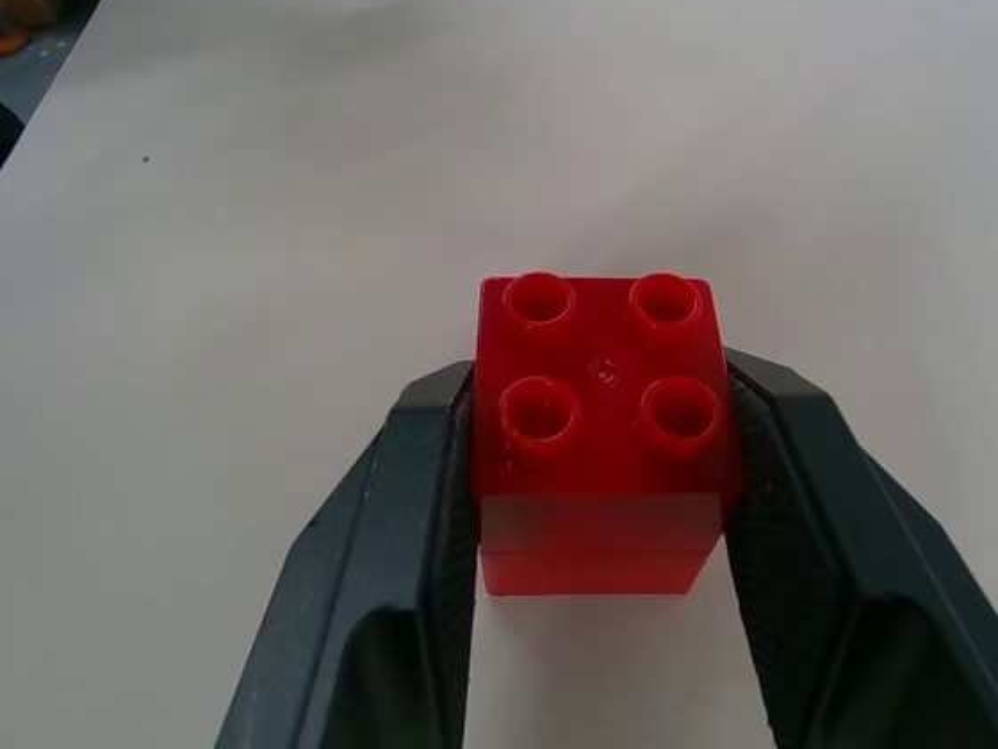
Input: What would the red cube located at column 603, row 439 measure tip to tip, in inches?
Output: 1.7 in.
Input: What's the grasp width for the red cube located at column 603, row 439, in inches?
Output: 1.1 in.
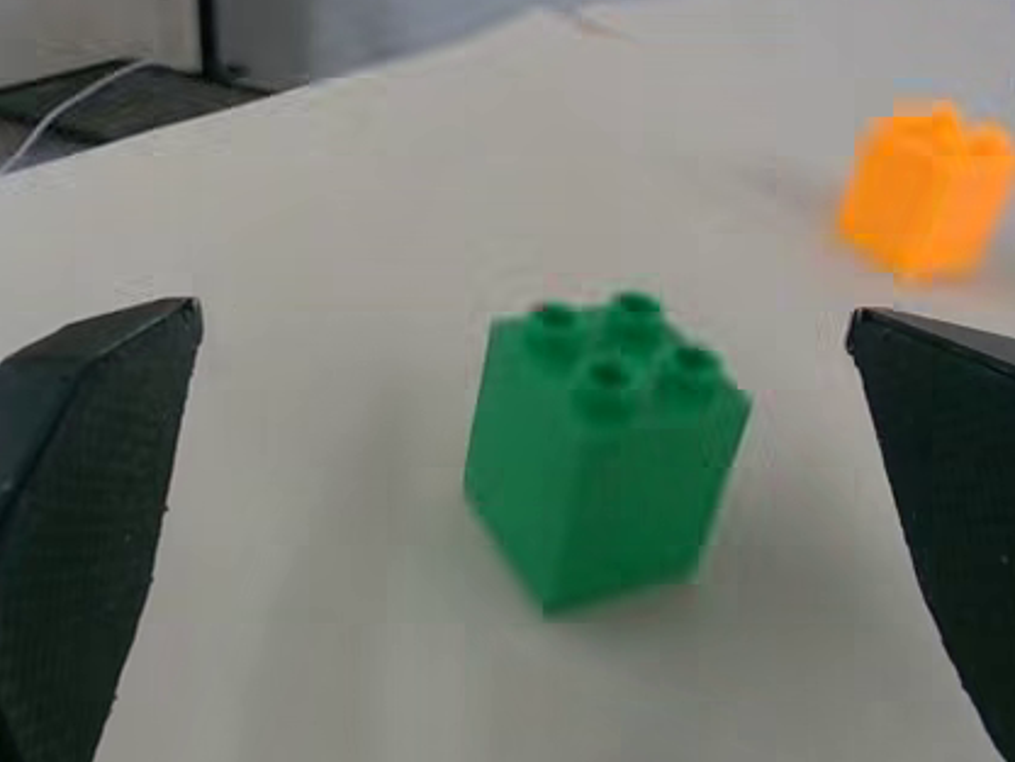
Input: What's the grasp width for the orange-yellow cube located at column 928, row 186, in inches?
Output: 1.7 in.
